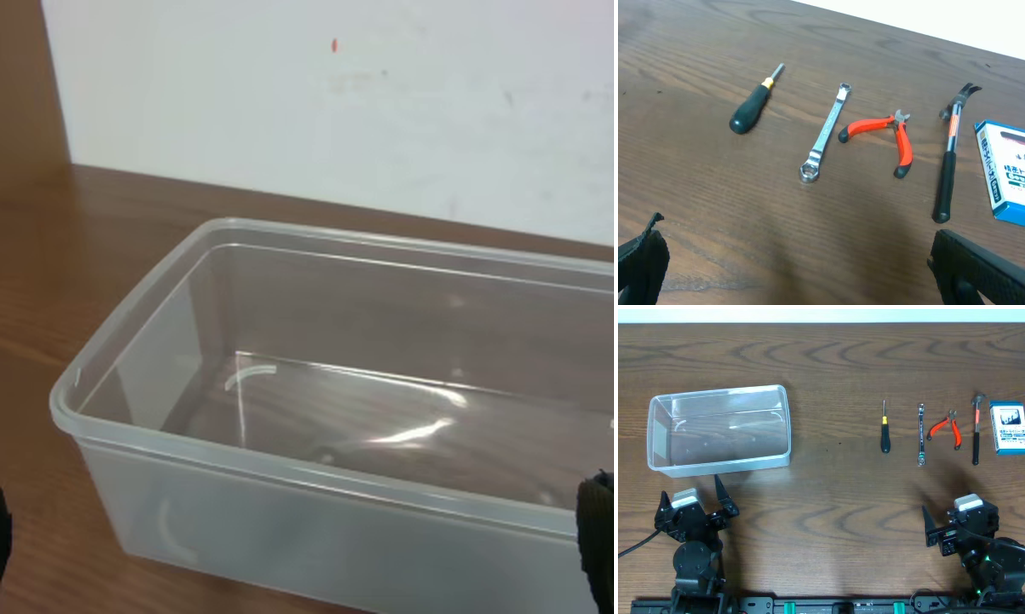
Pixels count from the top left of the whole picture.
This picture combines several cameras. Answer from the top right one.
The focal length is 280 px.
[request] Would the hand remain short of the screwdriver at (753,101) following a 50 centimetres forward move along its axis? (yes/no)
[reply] No.
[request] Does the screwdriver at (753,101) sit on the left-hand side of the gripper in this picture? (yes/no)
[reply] Yes.
